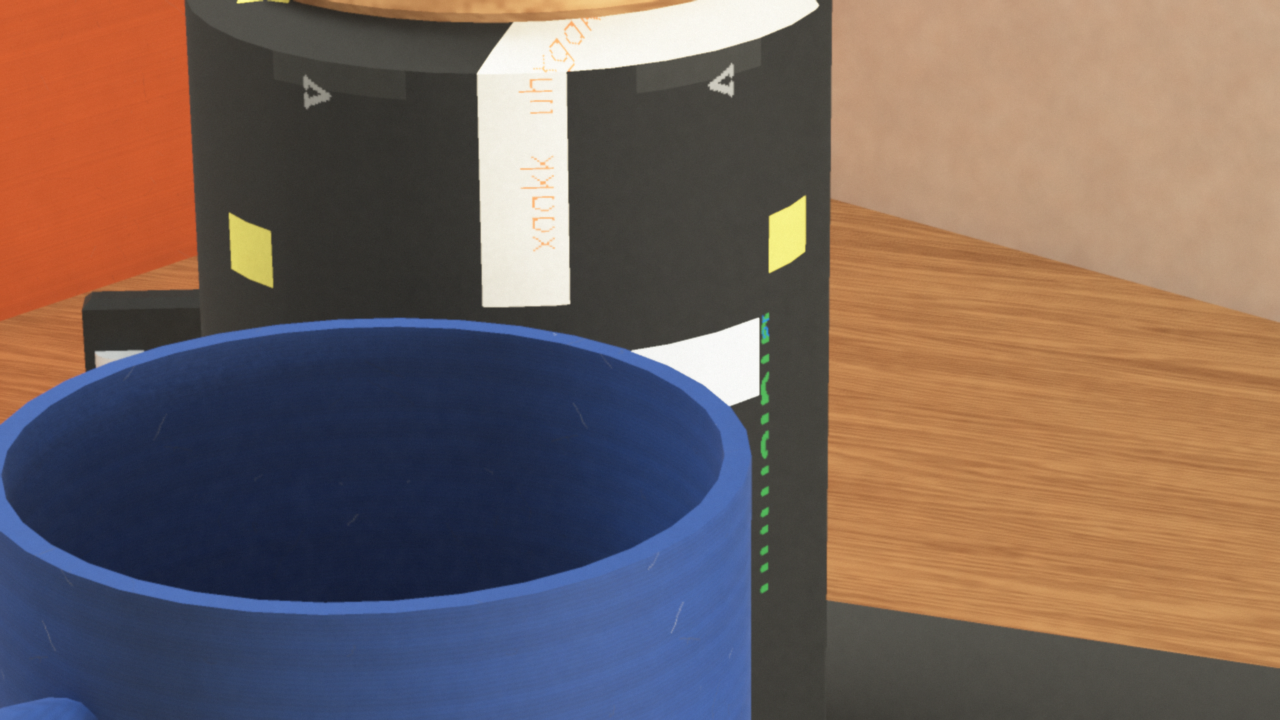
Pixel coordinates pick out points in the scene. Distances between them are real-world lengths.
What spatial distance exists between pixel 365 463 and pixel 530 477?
21 millimetres

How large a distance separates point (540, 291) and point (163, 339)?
175.6cm

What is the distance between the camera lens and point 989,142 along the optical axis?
4844 millimetres

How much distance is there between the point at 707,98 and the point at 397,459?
6.6 centimetres

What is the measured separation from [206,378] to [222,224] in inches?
2.39

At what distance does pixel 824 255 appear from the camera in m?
0.56

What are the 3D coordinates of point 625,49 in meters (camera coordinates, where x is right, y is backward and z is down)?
(-0.002, -0.514, -0.040)

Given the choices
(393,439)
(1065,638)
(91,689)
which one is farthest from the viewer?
(1065,638)

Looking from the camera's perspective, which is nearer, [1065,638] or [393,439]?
[393,439]

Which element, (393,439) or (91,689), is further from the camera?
(393,439)

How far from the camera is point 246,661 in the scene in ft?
1.36

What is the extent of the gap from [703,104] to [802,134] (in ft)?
0.08

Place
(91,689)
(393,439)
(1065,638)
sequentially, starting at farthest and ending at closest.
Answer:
(1065,638)
(393,439)
(91,689)

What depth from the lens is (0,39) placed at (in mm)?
4556

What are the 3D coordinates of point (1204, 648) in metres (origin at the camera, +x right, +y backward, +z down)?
(0.537, -3.797, 0.275)

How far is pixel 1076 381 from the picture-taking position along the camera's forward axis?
175.18 inches

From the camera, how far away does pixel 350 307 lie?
0.53 m

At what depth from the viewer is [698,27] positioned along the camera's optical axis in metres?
0.52

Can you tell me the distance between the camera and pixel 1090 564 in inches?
156.79

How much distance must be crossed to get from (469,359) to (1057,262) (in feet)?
14.31

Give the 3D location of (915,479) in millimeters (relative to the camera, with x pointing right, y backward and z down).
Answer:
(289, -4190, 125)

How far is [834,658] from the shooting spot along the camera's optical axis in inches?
25.33
